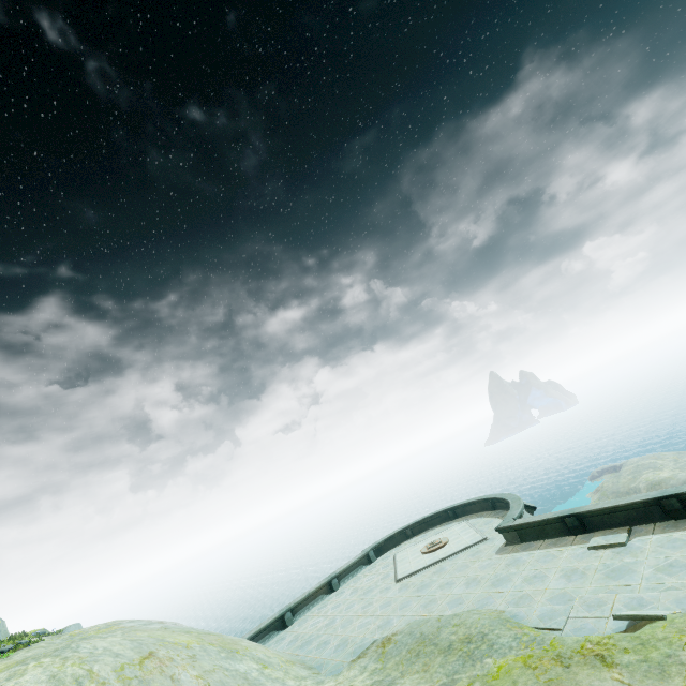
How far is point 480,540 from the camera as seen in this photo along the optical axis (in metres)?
19.3

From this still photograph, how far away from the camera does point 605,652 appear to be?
25.1 ft

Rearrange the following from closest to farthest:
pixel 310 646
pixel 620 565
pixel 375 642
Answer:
pixel 620 565, pixel 375 642, pixel 310 646

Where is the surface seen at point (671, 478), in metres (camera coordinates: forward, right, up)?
(40.59, 38.88, -16.05)

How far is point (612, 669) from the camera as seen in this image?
7.14 m

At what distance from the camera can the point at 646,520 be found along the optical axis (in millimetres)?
13297

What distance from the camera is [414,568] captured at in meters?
19.8

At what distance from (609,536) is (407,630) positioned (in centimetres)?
858

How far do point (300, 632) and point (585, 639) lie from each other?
15.5 m

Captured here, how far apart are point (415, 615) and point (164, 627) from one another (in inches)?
420

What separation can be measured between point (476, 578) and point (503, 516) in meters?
7.97

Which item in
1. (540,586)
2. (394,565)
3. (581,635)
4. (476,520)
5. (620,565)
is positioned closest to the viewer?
(581,635)

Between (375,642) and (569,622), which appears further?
(375,642)

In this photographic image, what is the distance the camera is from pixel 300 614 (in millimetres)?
20906

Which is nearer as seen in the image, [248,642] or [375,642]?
[375,642]

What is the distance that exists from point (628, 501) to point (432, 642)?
31.2 ft

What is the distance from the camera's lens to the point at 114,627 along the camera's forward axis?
571 inches

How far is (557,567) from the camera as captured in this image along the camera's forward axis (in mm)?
13125

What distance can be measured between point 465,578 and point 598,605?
6948 millimetres

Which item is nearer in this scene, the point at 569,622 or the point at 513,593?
the point at 569,622

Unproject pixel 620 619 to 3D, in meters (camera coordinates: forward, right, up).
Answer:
(8.40, 6.78, -6.76)

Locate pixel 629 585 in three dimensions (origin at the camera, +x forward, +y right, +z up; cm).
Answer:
(1033, 863, -731)

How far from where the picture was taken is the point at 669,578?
9875 mm
